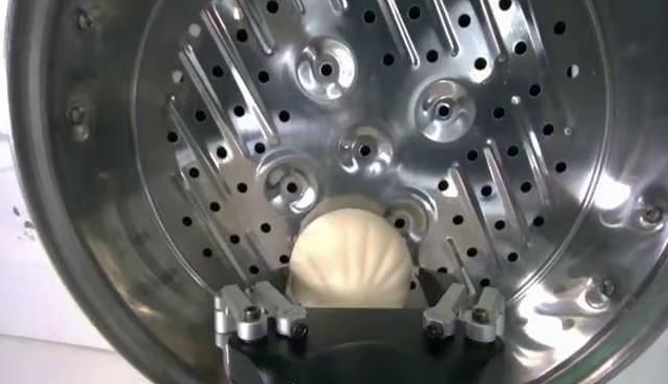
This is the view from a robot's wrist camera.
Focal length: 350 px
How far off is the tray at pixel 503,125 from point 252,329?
~17.5 centimeters

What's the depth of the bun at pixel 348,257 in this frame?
~21.1 centimeters

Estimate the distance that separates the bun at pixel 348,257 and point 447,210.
~6.9 centimeters

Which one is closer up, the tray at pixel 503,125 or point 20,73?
Point 20,73

